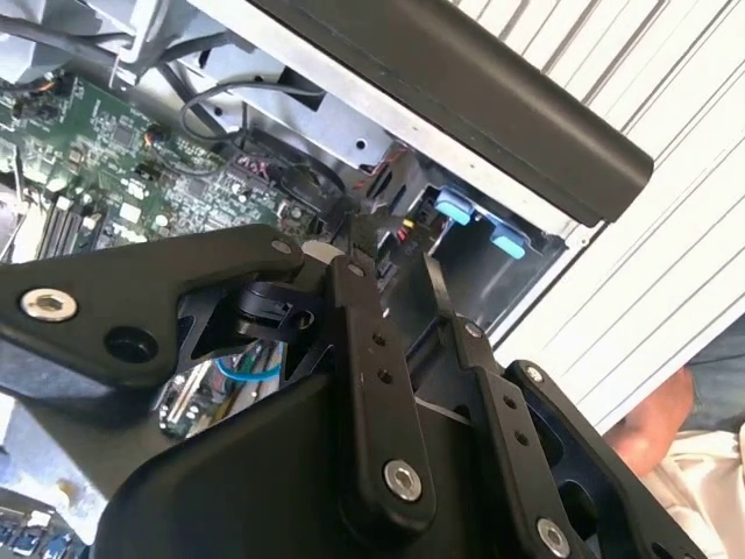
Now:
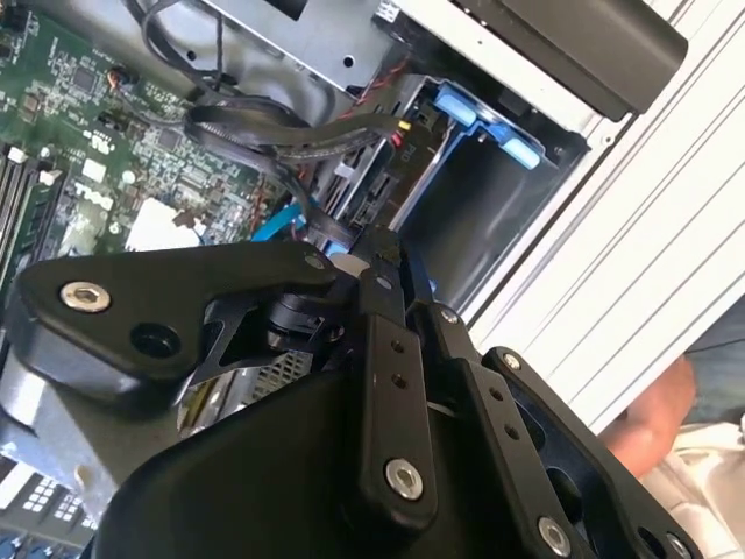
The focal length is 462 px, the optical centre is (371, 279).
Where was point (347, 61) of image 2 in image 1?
[360, 143]
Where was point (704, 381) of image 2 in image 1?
[705, 390]
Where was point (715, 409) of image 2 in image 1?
[712, 417]
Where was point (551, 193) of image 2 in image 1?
[535, 278]
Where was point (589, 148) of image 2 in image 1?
[567, 247]
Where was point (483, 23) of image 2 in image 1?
[476, 152]
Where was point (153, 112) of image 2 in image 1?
[183, 163]
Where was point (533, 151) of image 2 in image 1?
[519, 245]
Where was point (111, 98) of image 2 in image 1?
[146, 151]
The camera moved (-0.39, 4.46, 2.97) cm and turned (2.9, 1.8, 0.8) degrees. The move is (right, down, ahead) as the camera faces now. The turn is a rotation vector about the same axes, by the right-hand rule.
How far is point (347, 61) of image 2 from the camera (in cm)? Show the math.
In image 1: (360, 143)
Lens distortion: small
Corrected for the turn = (360, 143) rotated by (-2.9, -1.8, -0.8) degrees = (344, 168)
Disparity in y = 168 - 61 = 107 px
Pixels from centre = 168 - 279 = -111 px
Depth = (focal length * move down - pixels from centre * move ahead) / disparity = (462 * 4.46 - (-111) * 2.97) / 107 = (2060.52 - (-329.67)) / 107 = 2390.19 / 107 = 22.3 cm
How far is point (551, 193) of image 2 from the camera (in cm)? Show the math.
In image 1: (535, 278)
Lens distortion: small
Corrected for the turn = (535, 278) rotated by (-2.9, -1.8, -0.8) degrees = (519, 299)
Disparity in y = 299 - 193 = 106 px
Pixels from centre = 299 - 279 = 20 px
Depth = (focal length * move down - pixels from centre * move ahead) / disparity = (462 * 4.46 - 20 * 2.97) / 106 = (2060.52 - 59.4) / 106 = 2001.12 / 106 = 18.9 cm
